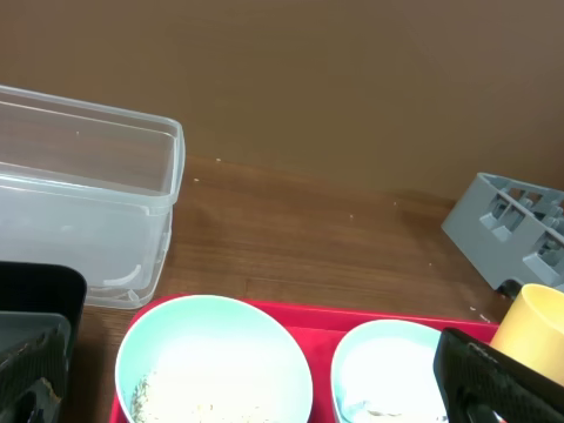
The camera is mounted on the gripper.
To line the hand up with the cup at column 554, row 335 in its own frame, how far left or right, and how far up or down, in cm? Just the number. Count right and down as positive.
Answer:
[23.3, 14.1]
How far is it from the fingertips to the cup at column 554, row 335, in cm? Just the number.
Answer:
31.1
